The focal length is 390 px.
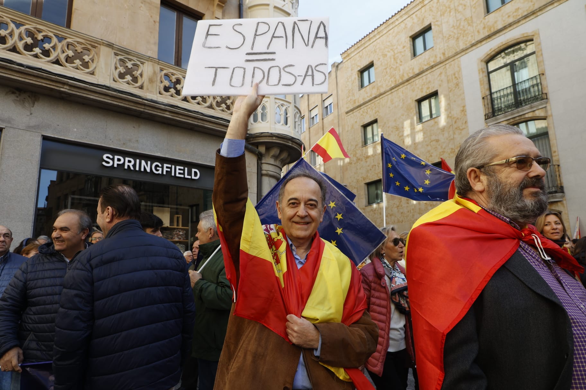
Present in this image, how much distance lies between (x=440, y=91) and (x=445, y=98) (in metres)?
0.58

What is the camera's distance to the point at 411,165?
691 cm

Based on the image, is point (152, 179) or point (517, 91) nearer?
point (152, 179)

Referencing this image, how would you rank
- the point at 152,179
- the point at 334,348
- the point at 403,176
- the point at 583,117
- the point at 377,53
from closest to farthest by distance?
the point at 334,348 → the point at 403,176 → the point at 152,179 → the point at 583,117 → the point at 377,53

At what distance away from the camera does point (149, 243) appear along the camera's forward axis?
2.84 m

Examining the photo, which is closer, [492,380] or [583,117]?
[492,380]

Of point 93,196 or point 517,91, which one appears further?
point 517,91

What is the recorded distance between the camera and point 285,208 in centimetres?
227

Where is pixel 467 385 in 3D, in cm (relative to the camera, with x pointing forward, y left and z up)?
(151, -68, -74)

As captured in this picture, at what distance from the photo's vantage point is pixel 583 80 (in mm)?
14789

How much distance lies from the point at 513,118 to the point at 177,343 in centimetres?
1781

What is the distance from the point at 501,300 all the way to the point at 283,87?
1.43 m

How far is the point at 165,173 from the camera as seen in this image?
28.0ft

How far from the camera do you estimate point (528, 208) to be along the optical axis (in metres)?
1.77

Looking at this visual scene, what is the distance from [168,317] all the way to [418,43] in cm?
2187

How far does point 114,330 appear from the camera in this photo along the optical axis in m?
2.52

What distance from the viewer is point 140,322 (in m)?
2.60

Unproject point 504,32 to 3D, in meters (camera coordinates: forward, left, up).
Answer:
(17.33, -9.41, 7.25)

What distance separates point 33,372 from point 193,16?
30.3 feet

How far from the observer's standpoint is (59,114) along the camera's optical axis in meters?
7.24

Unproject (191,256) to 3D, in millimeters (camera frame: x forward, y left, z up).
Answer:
(7020, 1834, -1104)

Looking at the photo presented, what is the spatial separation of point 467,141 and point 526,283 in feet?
2.61

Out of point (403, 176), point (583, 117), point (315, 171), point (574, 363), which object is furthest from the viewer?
point (583, 117)
